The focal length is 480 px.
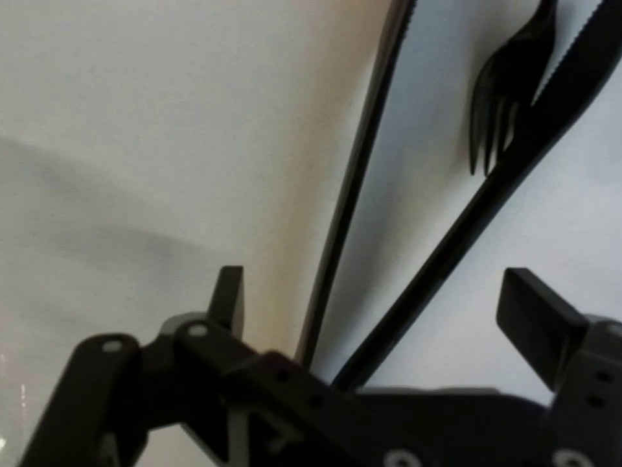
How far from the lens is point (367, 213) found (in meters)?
0.19

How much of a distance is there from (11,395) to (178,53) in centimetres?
15.3

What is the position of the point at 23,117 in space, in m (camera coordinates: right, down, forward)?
(-0.101, -0.041, 0.161)

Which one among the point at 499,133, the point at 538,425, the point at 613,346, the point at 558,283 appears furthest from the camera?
the point at 558,283

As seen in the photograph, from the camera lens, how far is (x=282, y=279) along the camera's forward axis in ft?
0.64

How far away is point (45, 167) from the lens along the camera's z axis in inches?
6.56

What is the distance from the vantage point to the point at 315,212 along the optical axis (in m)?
0.19

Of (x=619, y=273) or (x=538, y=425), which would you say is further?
(x=619, y=273)

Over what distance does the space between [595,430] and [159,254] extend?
14.9 centimetres

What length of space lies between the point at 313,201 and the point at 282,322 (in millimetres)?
53

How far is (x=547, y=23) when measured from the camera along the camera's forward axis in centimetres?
17.9

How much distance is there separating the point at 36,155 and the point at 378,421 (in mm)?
151

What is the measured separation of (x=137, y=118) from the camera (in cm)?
16.7

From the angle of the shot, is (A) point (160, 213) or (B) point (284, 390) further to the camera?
(A) point (160, 213)

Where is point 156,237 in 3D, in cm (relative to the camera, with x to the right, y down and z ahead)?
(-6.0, 0.2, 18.1)

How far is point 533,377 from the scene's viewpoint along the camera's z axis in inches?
9.03

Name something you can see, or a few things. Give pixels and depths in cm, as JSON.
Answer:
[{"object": "fork", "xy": [515, 71], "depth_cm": 18.2}, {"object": "slanted knife", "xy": [453, 250], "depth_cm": 20.0}, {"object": "thin knife", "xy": [350, 194], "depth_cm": 18.8}]

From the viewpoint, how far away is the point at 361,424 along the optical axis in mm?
77
